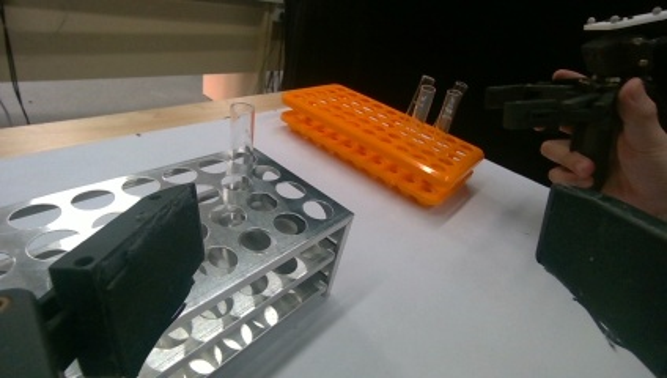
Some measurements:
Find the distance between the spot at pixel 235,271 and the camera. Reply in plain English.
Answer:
It's about 6.1 in away.
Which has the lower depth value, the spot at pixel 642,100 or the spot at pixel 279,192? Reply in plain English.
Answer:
The closer one is the spot at pixel 279,192.
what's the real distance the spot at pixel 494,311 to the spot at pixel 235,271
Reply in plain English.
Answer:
It's about 8.4 in.
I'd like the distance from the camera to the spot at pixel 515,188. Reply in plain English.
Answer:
About 18.4 in from the camera.
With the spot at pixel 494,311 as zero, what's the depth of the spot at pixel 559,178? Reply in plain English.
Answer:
3.6 in behind.
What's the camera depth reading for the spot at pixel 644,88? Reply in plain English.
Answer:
Approximately 11.3 in.
